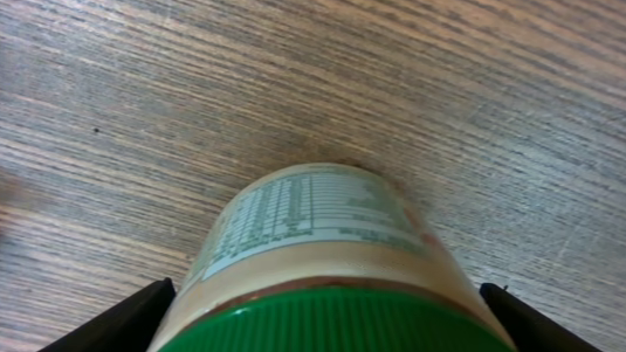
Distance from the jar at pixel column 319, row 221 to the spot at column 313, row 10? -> It's about 2.2 inches.
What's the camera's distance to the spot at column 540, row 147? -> Roughly 4.3 inches.
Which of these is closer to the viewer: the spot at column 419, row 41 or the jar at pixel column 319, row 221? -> It looks like the jar at pixel column 319, row 221 is nearer.
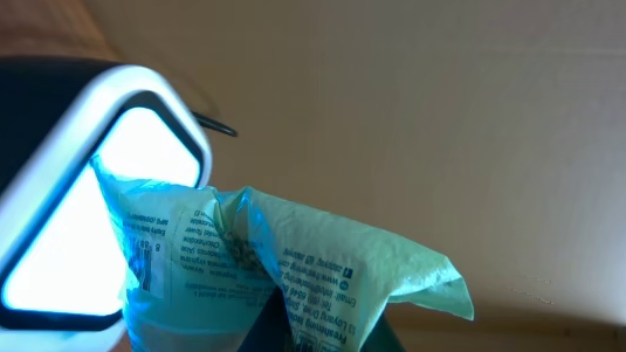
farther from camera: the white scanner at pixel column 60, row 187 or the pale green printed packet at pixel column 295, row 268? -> It would be the white scanner.
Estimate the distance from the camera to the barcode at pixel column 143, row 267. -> 4.2 inches, roughly.
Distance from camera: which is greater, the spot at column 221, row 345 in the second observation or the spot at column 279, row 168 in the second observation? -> Farther: the spot at column 279, row 168 in the second observation
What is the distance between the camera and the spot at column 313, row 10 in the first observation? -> That's 3.8 inches.
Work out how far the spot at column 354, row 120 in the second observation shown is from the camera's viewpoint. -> Around 11.3 inches.
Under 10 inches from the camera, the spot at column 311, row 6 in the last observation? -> Yes
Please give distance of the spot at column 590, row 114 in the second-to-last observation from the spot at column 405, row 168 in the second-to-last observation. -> My estimate is 2.2 inches.
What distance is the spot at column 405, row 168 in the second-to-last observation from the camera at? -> Close to 4.3 inches.
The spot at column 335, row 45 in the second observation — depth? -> Maybe 9.1 inches.
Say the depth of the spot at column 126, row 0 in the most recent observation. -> It's 8.7 inches away.
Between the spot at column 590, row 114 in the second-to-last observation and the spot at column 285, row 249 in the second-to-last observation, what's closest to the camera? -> Closer: the spot at column 285, row 249 in the second-to-last observation
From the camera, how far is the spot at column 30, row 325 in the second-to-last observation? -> Its depth is about 4.9 inches.
